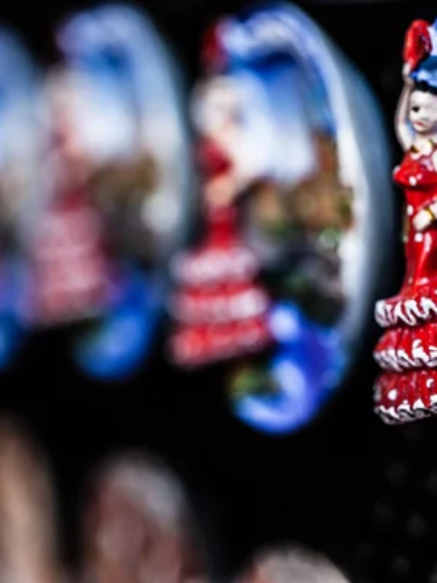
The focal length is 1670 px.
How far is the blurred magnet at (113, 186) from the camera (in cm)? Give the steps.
Edge pixels: (129, 6), (99, 379)
True size ≈ 7.0 cm
Size in pixels = √((129 - 99)² + (379 - 6)²) = 374 px
Depth = focal length · true size / size in pixels = 1670 · 7.0 / 374 = 31.3 cm
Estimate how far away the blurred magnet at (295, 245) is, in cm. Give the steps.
Edge pixels: (306, 13), (263, 433)
True size ≈ 6.8 cm
Size in pixels = √((306 - 263)² + (433 - 13)²) = 422 px
Depth = focal length · true size / size in pixels = 1670 · 6.8 / 422 = 26.9 cm
